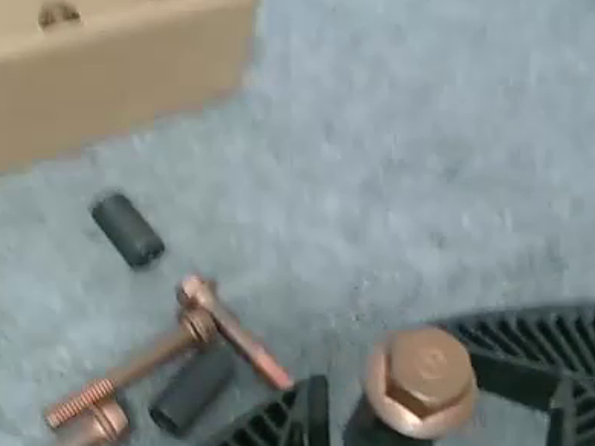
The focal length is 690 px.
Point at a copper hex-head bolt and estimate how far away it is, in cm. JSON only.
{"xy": [420, 387], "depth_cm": 12.4}
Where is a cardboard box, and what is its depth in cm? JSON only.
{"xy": [43, 32], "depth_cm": 27.7}
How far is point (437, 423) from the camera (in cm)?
12.7
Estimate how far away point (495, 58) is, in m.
0.485
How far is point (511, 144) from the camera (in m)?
0.440
